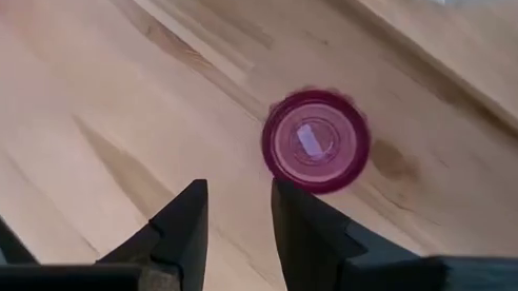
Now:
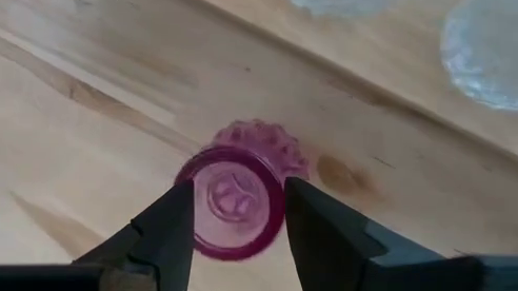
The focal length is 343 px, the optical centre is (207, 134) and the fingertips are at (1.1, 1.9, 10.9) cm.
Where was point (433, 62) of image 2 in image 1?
out of view
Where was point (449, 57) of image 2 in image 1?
out of view
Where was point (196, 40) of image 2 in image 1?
[282, 5]
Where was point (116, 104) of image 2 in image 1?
[190, 52]
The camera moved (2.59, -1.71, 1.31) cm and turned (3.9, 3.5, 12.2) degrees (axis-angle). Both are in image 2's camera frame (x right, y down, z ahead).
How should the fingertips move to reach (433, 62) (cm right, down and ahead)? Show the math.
In image 1: out of view, so can't triangulate
Depth ≈ 15.6 cm
Right of the camera = (x - centre x) * depth / focal length = (433 - 207) * 15.6 / 343 = 10.3 cm
Down from the camera = (y - centre y) * depth / focal length = (62 - 134) * 15.6 / 343 = -3.3 cm
From the fingertips = (right, down, depth) - fingertips = (10.3, -3.3, 15.6) - (1.1, 1.9, 10.9) = (9.2, -5.2, 4.7) cm
If I closed now, would that point be between the fingertips? no
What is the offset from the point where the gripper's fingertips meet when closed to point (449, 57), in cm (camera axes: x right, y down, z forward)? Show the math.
In image 1: out of view, so can't triangulate
Depth ≈ 15.4 cm
Right of the camera = (x - centre x) * depth / focal length = (449 - 207) * 15.4 / 343 = 10.9 cm
Down from the camera = (y - centre y) * depth / focal length = (57 - 134) * 15.4 / 343 = -3.5 cm
From the fingertips = (right, down, depth) - fingertips = (10.9, -3.5, 15.4) - (1.1, 1.9, 10.9) = (9.8, -5.4, 4.5) cm
If I closed now, would that point be between the fingertips? no
